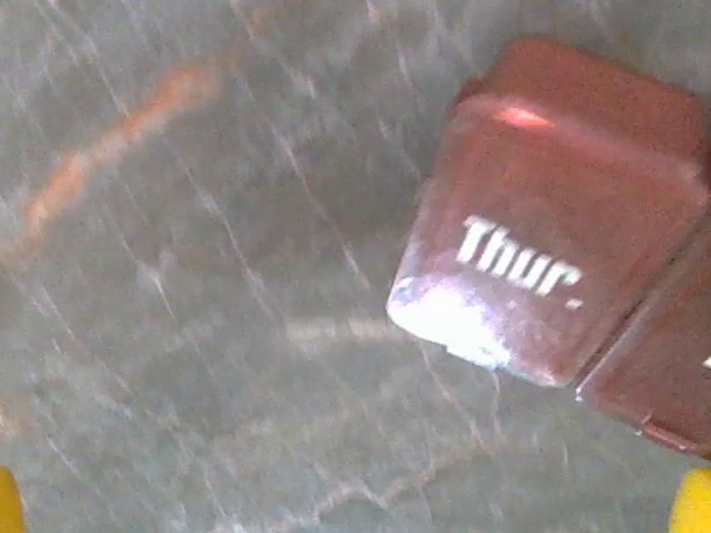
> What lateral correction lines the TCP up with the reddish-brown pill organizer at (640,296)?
For the reddish-brown pill organizer at (640,296): 1.4 inches right.
